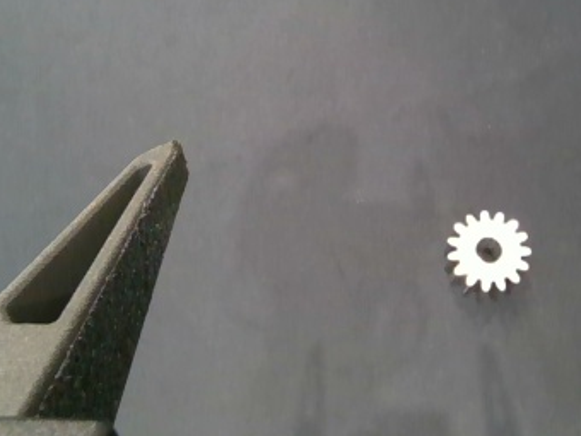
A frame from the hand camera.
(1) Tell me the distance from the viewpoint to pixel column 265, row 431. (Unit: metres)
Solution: approx. 0.354 m
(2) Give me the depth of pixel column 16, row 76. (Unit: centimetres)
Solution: approx. 46.6 cm
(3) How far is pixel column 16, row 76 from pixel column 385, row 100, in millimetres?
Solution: approx. 298 mm
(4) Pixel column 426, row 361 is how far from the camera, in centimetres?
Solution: approx. 34.8 cm
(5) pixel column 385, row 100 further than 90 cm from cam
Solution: nope
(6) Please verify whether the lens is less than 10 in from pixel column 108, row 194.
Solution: yep
